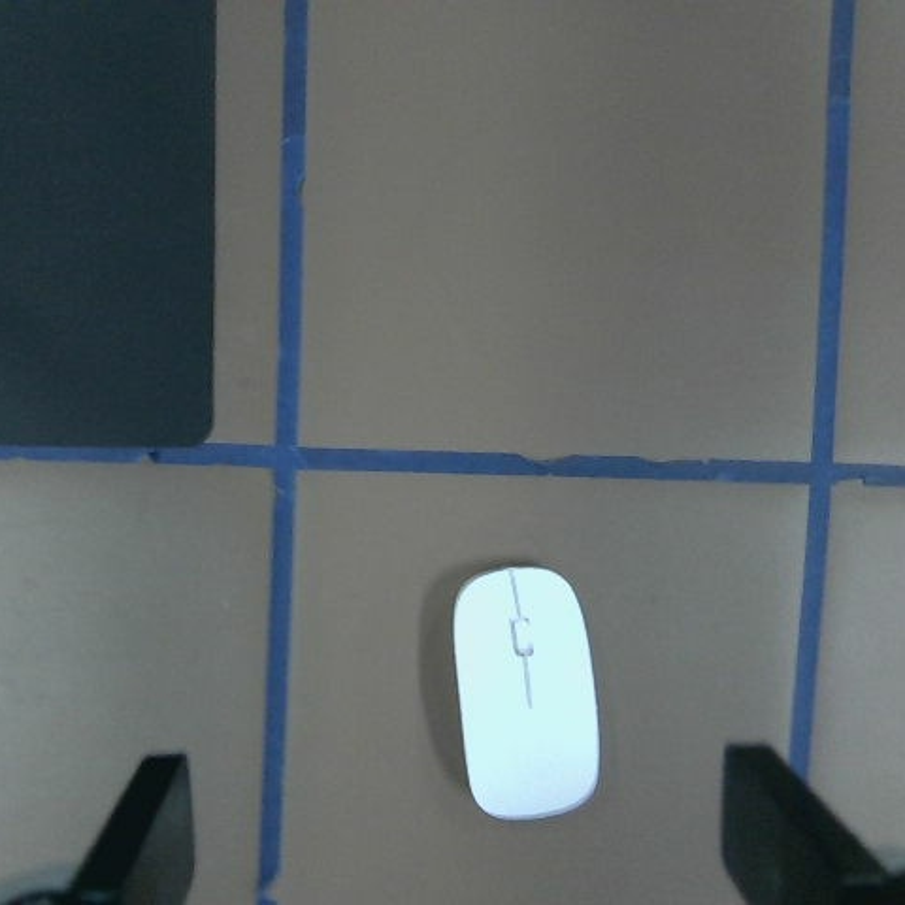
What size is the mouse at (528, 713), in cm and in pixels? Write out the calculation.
Actual size ≈ 10.9 cm
Edge pixels: (512, 566), (540, 817)
Size in the image = √((540 - 512)² + (817 - 566)²) = 253 px
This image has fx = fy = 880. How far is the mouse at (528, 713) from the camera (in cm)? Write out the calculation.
Depth = focal length × actual size / size in the image = 880 × 10.9 / 253 = 37.9 cm
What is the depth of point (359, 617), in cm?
39.0
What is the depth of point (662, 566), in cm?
39.2
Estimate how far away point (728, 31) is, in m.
0.377
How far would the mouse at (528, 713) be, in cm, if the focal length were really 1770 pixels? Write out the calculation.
Depth = focal length × actual size / size in the image = 1770 × 10.9 / 253 = 76.3 cm
